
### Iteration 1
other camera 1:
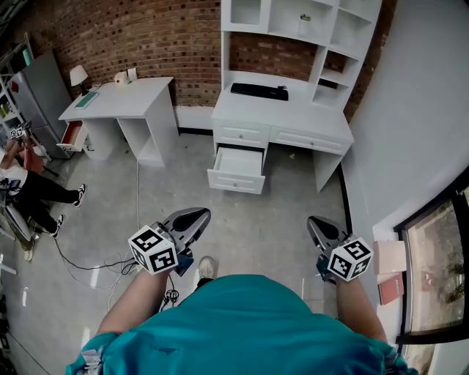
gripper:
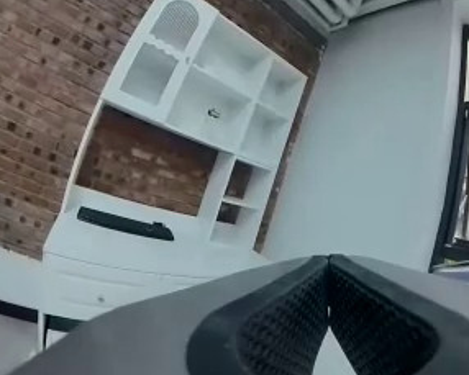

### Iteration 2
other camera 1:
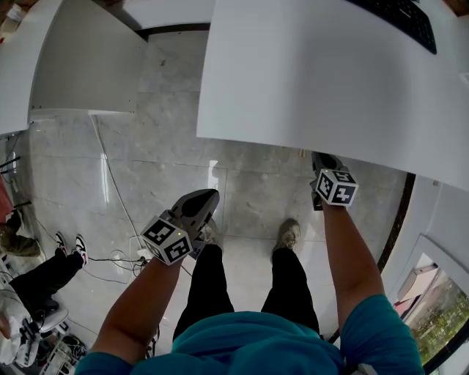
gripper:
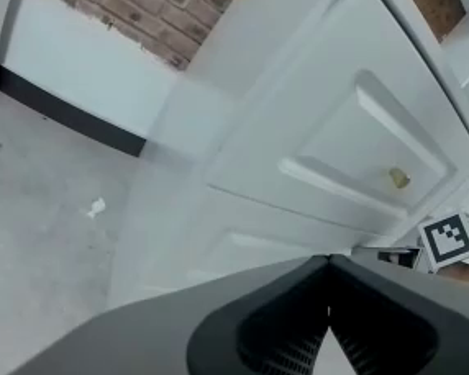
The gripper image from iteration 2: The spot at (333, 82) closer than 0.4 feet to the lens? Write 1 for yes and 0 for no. 0
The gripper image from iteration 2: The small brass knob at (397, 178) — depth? around 0.8 feet
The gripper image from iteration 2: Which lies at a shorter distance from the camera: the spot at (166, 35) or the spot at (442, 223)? the spot at (442, 223)
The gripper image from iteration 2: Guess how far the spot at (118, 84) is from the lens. around 2.6 feet
